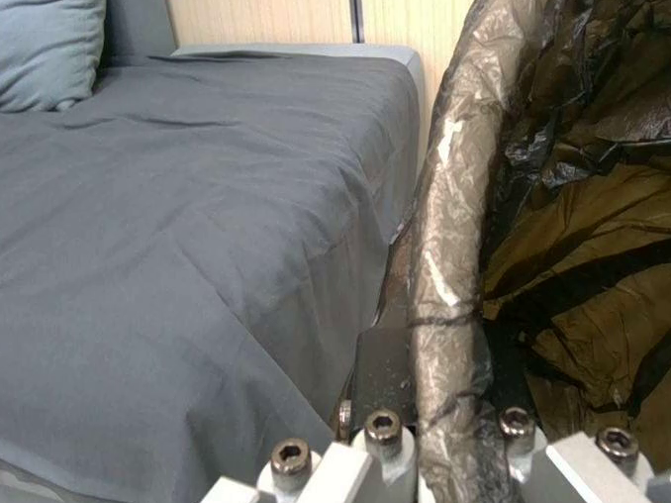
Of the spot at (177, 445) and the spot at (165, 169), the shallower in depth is the spot at (177, 445).
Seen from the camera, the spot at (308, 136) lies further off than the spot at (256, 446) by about 0.258 meters.
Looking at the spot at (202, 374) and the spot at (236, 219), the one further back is the spot at (236, 219).
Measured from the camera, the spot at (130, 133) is 0.724 meters away.
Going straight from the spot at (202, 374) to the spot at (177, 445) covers 0.039 meters.
